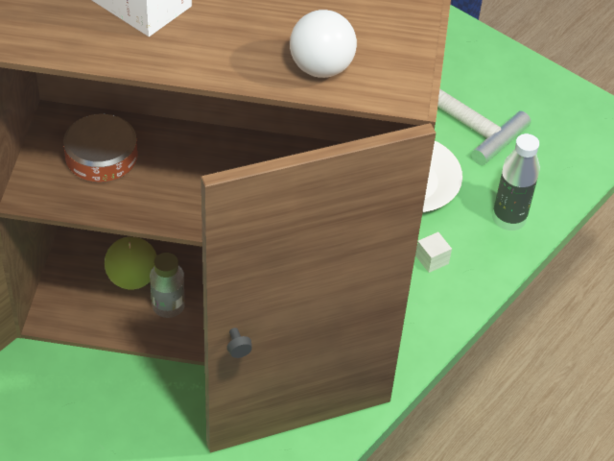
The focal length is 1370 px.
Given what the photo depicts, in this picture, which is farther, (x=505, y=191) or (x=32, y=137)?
(x=505, y=191)

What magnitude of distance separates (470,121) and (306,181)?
0.734m

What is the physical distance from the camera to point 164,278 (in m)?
1.731

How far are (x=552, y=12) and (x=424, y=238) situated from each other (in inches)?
72.28

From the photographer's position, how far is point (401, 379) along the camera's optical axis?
1749 millimetres

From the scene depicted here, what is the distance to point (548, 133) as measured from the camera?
80.32 inches

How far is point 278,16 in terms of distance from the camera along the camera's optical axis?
1445 mm

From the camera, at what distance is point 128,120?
1.673 meters

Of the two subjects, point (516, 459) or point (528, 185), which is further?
point (516, 459)

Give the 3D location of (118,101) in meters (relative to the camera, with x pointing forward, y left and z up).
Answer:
(1.670, 0.229, 0.157)

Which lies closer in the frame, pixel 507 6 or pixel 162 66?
pixel 162 66

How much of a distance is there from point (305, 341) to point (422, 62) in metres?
0.350

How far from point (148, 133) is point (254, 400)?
0.346 metres

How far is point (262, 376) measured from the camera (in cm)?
157.6

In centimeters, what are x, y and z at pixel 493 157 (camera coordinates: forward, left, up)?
(199.2, -27.1, 10.6)

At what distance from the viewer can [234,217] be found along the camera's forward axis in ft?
4.395

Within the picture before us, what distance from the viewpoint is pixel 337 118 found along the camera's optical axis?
5.369ft
